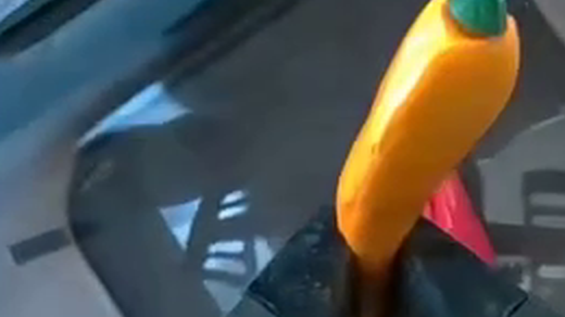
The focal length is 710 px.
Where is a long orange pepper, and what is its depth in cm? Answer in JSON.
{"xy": [455, 68], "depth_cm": 7.4}
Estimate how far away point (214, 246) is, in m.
0.167
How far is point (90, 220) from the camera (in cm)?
16.9
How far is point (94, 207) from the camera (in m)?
0.169
